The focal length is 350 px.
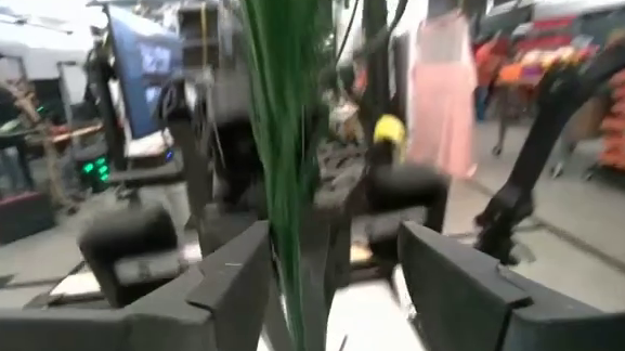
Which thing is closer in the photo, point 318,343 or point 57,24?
point 318,343

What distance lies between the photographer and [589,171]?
12.176 feet

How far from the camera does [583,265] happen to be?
2327mm

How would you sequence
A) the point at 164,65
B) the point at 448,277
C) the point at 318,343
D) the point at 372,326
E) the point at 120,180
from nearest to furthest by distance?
the point at 448,277, the point at 318,343, the point at 372,326, the point at 120,180, the point at 164,65

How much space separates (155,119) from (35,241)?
10.107 feet

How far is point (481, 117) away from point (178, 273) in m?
5.532

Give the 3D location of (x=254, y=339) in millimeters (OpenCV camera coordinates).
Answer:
(-14, 39, 82)

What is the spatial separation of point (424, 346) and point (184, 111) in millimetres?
507

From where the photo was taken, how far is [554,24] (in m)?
4.760

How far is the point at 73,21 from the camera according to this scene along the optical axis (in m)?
4.755

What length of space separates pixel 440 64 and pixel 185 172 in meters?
4.193

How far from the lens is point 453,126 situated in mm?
4156

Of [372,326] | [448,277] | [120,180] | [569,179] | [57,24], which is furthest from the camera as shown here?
[57,24]

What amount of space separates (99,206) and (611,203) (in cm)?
552.3

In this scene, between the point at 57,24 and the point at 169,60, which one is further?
the point at 57,24

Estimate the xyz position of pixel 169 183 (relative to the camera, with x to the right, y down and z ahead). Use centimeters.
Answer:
(-52.5, 3.0, 127.2)

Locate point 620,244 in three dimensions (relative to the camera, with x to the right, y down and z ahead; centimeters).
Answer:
(222.8, 49.9, 256.6)

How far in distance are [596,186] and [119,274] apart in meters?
4.691

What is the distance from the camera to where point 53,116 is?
4.590 m

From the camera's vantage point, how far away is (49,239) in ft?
11.111

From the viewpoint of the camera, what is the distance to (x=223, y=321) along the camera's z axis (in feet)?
0.201

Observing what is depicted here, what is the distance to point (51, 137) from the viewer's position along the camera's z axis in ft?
13.912
